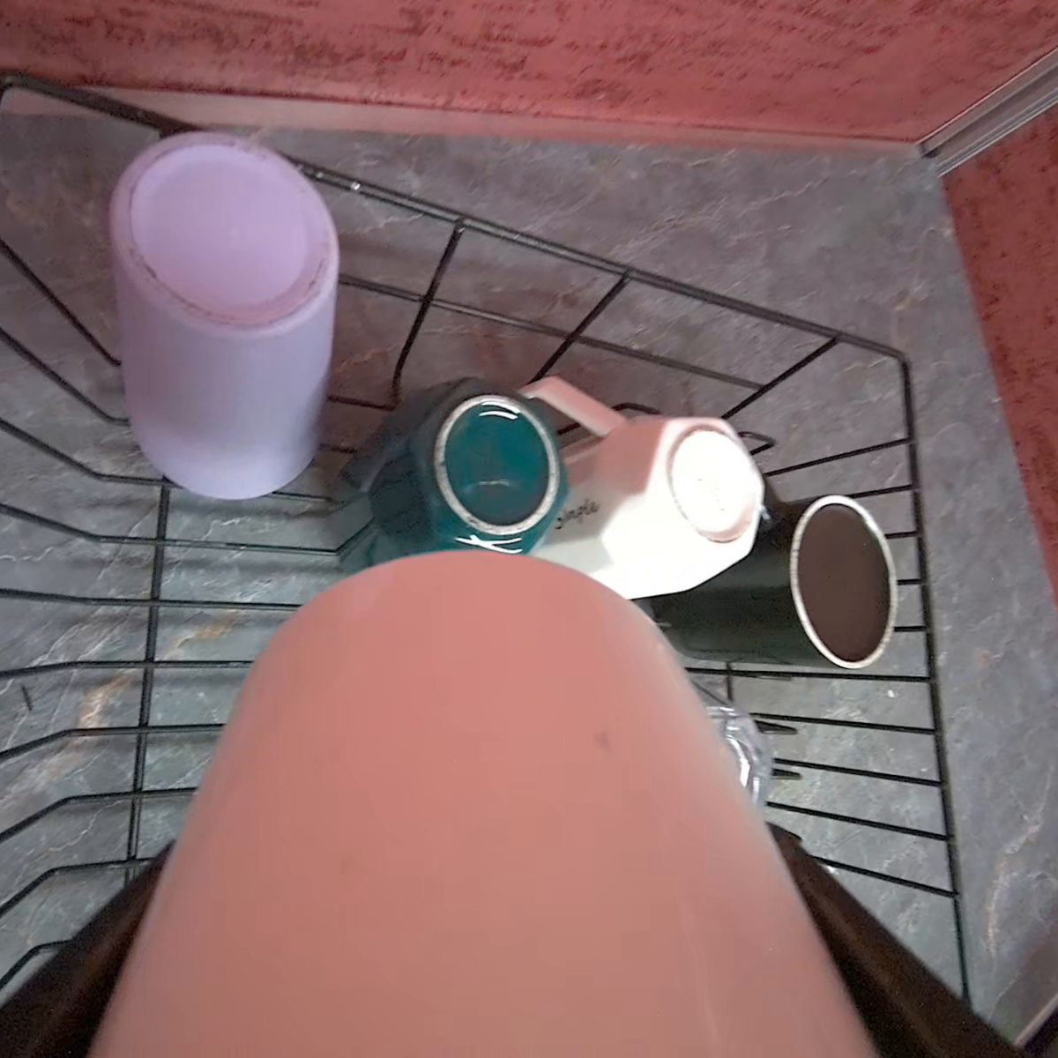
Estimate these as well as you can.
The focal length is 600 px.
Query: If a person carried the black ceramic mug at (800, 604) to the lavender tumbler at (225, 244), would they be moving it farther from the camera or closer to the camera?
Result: closer
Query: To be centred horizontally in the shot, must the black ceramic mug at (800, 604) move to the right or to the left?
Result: left
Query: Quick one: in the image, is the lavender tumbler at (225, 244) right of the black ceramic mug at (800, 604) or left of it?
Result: left
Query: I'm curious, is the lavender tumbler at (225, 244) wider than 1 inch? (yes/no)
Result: yes
